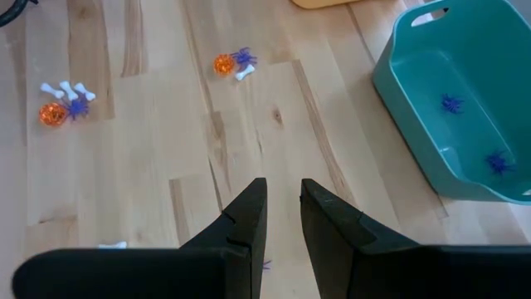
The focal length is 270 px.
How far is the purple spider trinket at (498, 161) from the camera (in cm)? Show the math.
Actual span ≈ 2.3 cm
Endpoints: (493, 153), (505, 171)
Span in the image = √((505 - 493)² + (171 - 153)²) = 22 px
Distance = focal length × actual span / span in the image = 270 × 2.3 / 22 = 28.2 cm
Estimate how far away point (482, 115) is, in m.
0.319
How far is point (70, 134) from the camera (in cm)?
27.5
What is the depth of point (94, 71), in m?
0.300
